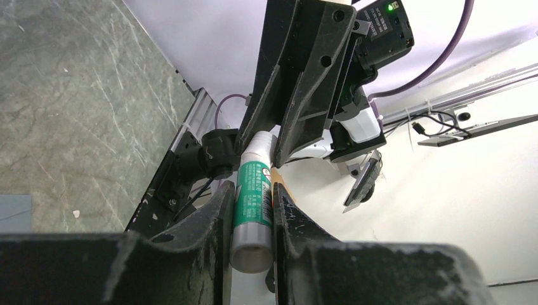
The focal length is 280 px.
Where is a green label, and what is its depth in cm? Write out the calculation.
Location: (252, 193)
Edge pixels: (236, 194), (271, 194)
Span in pixels = 271 − 236 = 35 px
True span ≈ 1.6 cm
Distance = focal length × true span ÷ span in pixels = 280 × 1.6 ÷ 35 = 12.8 cm
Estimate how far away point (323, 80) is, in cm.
20.5
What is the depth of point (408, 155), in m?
1.104
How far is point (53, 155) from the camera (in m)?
0.356
